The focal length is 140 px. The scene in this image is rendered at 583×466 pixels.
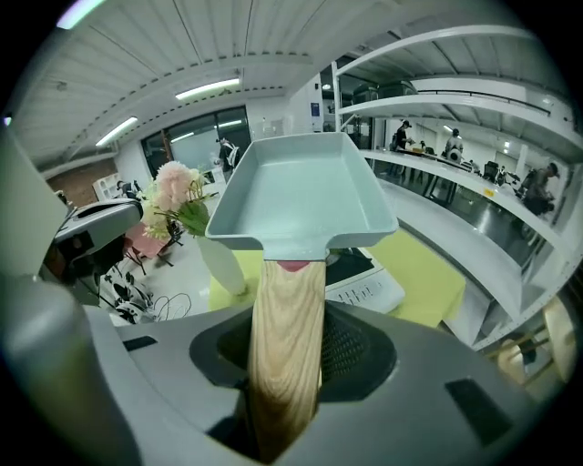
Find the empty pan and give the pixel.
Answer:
(305,196)

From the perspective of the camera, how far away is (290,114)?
132.37 inches

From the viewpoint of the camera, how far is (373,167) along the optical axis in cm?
157.7

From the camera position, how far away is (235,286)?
13.84 inches

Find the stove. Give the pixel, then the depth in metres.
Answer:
[364, 283], 0.260 metres

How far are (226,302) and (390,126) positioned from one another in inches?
289.51

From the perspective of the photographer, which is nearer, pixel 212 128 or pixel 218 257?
pixel 218 257

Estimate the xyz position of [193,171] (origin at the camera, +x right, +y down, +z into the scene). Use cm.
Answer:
(-19.2, -11.9, 22.1)

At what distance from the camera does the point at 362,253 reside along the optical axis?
324mm

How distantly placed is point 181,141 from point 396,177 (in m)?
6.402

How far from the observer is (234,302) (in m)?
0.353

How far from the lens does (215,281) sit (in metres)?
0.419

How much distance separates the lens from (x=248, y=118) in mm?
3156

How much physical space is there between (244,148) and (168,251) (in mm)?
3528

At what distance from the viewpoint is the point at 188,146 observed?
319.5 cm

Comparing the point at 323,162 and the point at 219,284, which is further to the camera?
the point at 219,284

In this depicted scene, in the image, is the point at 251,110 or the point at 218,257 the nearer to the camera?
the point at 218,257

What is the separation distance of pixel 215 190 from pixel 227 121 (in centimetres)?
215.8

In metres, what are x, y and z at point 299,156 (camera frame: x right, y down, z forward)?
(0.011, -0.120, 0.199)
